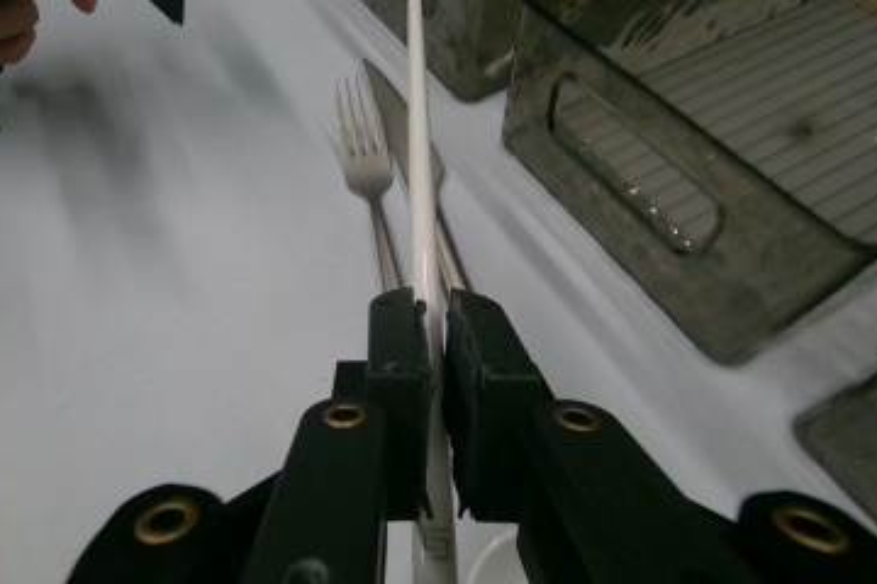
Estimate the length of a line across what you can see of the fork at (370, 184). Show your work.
Actual size ≈ 2.0 cm
Edge pixels: (351, 190), (391, 179)
Apparent size = √((391 − 351)² + (190 − 179)²) = 41 px
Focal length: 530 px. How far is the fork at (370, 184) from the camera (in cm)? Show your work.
Depth = focal length × actual size / apparent size = 530 × 2.0 / 41 = 25.9 cm
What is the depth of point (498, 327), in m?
0.09
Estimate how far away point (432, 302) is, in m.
0.10
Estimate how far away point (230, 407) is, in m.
0.21
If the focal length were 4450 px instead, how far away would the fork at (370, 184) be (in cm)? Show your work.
Depth = focal length × actual size / apparent size = 4450 × 2.0 / 41 = 217.1 cm
